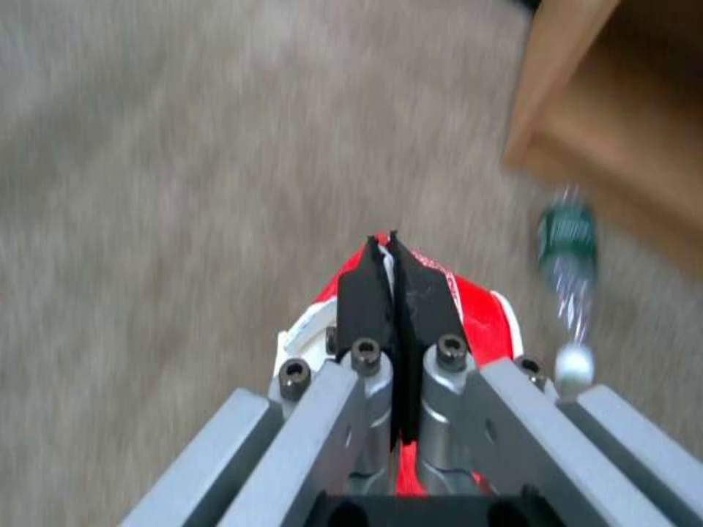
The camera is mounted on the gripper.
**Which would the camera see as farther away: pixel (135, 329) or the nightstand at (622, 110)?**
nightstand at (622, 110)

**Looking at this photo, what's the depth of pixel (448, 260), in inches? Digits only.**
16.7

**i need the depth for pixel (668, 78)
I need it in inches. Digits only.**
19.5

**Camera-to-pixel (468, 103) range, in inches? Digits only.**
21.1

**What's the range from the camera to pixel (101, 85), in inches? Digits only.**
17.0

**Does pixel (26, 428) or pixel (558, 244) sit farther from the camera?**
pixel (558, 244)

